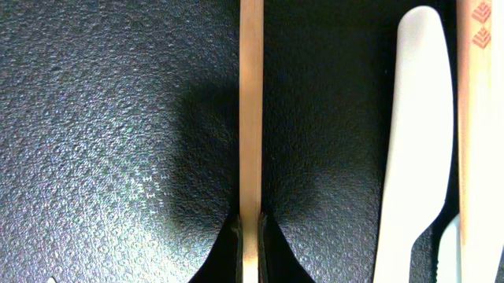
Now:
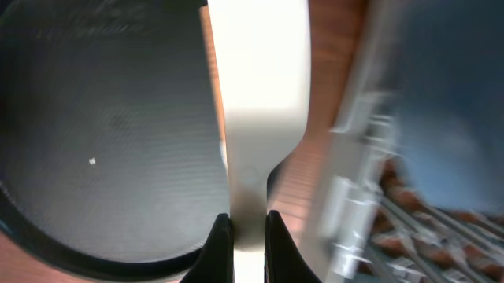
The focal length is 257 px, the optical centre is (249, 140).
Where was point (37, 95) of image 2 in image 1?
out of view
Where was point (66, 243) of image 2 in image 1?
out of view
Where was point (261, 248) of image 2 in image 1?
moved
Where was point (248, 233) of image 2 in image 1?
moved
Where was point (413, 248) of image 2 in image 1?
out of view
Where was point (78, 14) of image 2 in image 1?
out of view
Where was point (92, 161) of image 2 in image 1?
out of view
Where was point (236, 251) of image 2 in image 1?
moved
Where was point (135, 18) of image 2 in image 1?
out of view
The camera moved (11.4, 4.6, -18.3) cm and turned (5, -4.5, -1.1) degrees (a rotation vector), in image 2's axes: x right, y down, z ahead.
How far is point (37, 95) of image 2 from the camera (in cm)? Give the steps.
Same point in image 1: out of view, so can't triangulate
Depth ~ 27.9 cm
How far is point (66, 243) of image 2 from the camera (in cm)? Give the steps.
Same point in image 1: out of view, so can't triangulate
Depth ~ 30.2 cm
